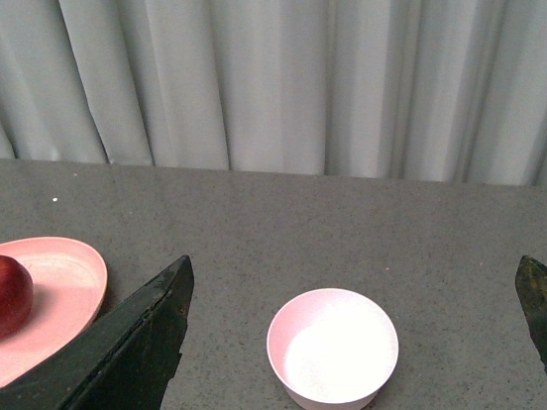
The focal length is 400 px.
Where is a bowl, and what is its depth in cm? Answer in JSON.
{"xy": [332, 348], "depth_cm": 41.1}
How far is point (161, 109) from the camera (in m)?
0.683
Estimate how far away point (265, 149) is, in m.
0.710
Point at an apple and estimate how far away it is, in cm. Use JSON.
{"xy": [12, 294], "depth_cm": 40.4}
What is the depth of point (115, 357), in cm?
6.7
